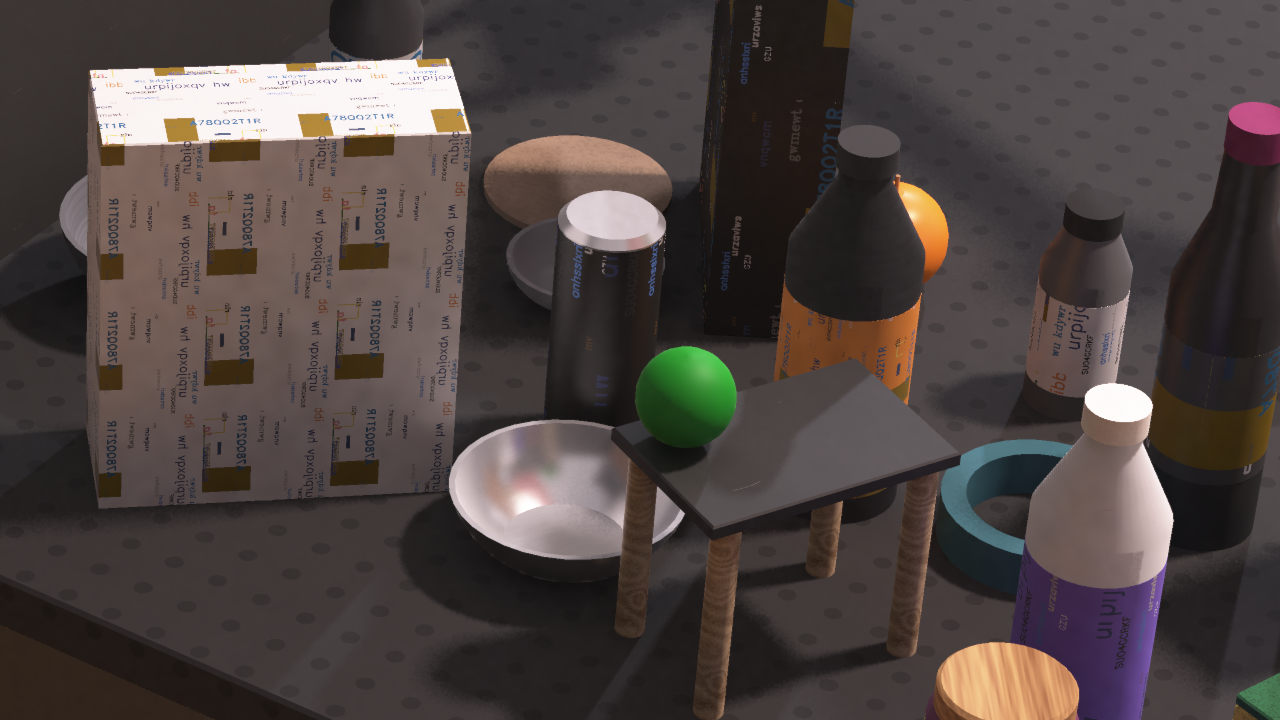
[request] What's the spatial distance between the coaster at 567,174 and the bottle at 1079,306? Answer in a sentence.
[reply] The estimated distance from the bottle at 1079,306 to the coaster at 567,174 is 0.34 m.
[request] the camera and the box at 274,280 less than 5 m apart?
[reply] yes
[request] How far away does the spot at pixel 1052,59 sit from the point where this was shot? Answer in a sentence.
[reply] The spot at pixel 1052,59 sits 2.69 m from the camera.
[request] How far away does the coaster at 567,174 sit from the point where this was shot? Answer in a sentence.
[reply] The coaster at 567,174 is at a depth of 2.53 m.
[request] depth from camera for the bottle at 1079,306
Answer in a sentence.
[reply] Looking through the camera, the bottle at 1079,306 is about 2.34 m away.
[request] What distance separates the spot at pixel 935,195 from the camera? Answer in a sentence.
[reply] Seen from the camera, the spot at pixel 935,195 lies at a depth of 2.55 m.
